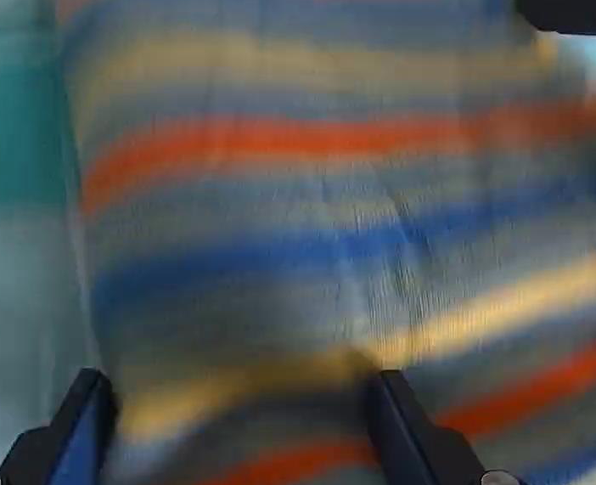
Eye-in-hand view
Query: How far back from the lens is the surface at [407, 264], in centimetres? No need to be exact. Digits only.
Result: 13
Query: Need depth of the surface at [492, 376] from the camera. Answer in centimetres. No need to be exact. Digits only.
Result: 13
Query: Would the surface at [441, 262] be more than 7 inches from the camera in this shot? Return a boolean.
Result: False
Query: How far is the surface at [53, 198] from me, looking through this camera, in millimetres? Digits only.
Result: 140
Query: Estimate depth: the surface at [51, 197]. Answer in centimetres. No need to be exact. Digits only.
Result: 14
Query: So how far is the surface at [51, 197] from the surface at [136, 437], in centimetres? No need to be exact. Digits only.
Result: 8
